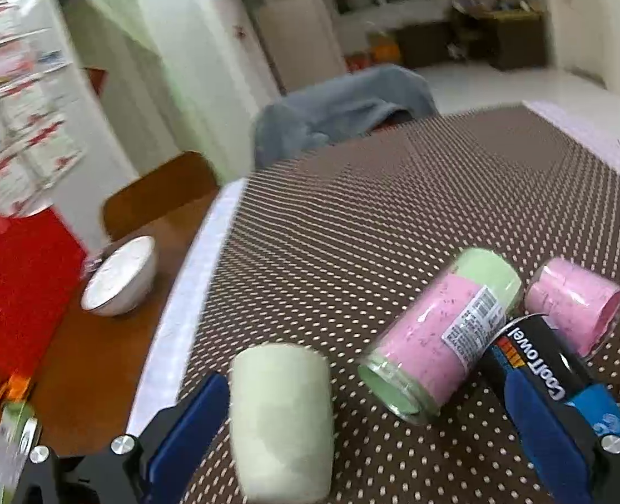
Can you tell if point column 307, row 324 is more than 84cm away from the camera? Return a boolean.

false

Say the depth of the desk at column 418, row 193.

Looks like 44.7cm.

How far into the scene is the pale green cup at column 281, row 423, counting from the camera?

I'd say 20.2cm.

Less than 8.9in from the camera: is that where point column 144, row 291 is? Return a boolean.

false

